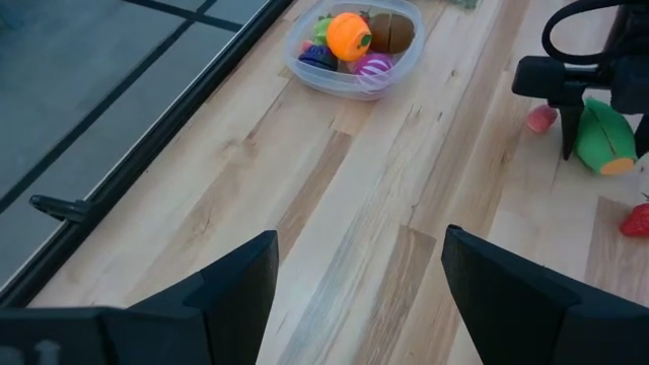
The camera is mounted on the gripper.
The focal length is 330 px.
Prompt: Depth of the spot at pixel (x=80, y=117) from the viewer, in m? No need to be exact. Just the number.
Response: 1.72

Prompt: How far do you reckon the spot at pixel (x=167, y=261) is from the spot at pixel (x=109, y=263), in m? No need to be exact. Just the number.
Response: 0.07

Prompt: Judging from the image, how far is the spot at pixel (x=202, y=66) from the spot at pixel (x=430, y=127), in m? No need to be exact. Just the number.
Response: 1.72

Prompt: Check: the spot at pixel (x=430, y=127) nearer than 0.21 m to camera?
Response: no

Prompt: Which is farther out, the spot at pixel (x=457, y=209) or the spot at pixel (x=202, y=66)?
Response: spot at pixel (x=202, y=66)

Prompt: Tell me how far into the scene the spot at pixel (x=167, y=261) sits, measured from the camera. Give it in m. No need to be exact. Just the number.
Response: 0.36

